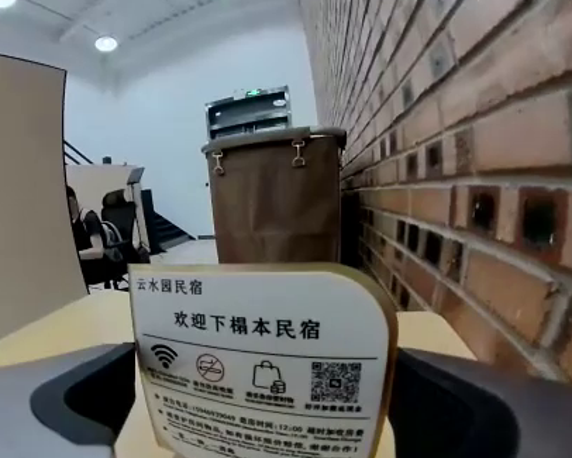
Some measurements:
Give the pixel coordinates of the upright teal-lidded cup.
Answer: No upright teal-lidded cup visible
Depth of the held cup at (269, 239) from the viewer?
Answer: Can't see any held cup
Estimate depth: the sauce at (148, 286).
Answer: Not in the image
